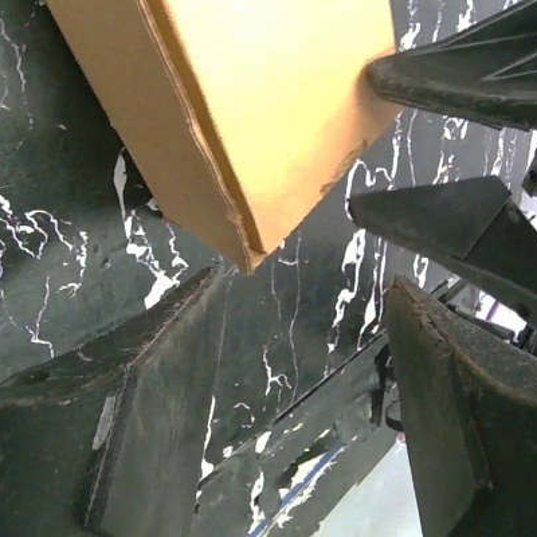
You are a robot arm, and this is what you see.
1. From the camera, how far is the box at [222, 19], in mm? Leave out the unit.
123
2. Tell me if the tool tip is pointed at the box with no more than 30 mm of miss.
No.
